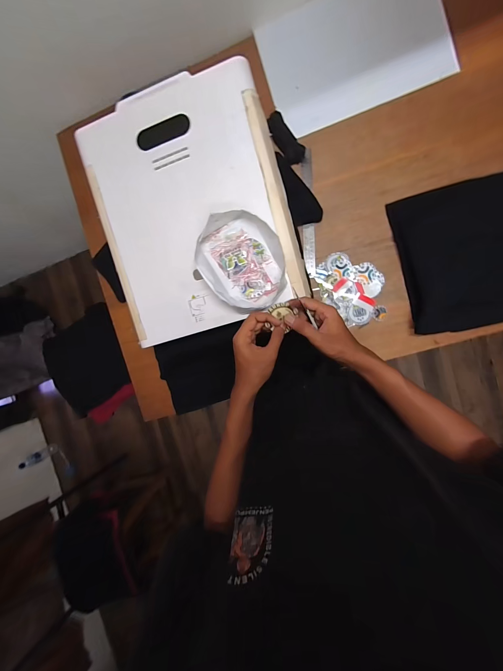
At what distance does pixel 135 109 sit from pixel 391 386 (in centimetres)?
74.7

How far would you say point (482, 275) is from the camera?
0.754 meters

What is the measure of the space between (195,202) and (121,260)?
215mm

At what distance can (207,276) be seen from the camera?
0.527 meters

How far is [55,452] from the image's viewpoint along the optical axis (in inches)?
71.44

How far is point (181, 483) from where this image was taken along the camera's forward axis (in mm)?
1642

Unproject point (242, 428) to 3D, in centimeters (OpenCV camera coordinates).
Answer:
(-1.4, 15.3, 43.4)

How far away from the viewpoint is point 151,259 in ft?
1.982

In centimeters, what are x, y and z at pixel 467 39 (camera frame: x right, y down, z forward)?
(53.1, -72.8, 64.9)

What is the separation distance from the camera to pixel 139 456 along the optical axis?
1.695 m

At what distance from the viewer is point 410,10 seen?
627 mm

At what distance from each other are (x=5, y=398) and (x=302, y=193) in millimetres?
2082

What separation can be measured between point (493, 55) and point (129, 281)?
101.4 cm

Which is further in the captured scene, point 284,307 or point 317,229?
point 317,229

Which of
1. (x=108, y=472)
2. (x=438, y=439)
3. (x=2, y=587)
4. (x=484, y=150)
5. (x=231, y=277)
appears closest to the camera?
(x=438, y=439)

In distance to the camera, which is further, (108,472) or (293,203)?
(108,472)

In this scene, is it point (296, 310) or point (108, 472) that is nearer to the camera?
point (296, 310)

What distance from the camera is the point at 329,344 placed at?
16.44 inches

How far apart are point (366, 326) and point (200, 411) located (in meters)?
1.165

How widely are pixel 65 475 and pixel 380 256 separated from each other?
89.04 inches

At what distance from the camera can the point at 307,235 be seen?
69.1 centimetres

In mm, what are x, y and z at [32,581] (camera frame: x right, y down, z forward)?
(-1066, 1196, 1282)

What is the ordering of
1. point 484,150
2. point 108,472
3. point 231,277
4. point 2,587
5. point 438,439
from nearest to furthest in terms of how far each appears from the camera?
point 438,439, point 231,277, point 484,150, point 2,587, point 108,472
